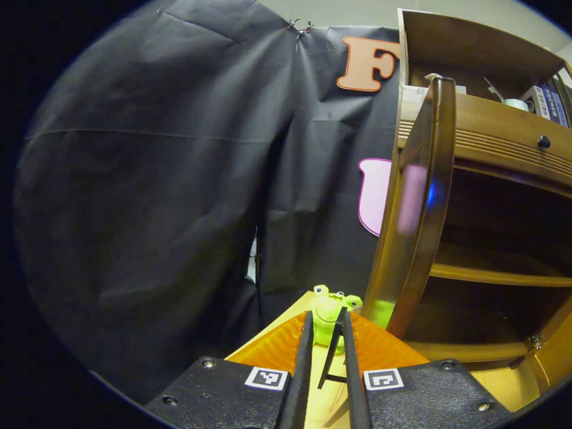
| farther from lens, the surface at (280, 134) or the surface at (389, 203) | the surface at (280, 134) |
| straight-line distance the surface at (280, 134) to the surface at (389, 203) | 42.1 centimetres |
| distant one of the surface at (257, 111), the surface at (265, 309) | the surface at (265, 309) |
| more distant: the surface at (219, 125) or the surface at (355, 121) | the surface at (355, 121) |
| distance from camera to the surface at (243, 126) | 51.5 centimetres |
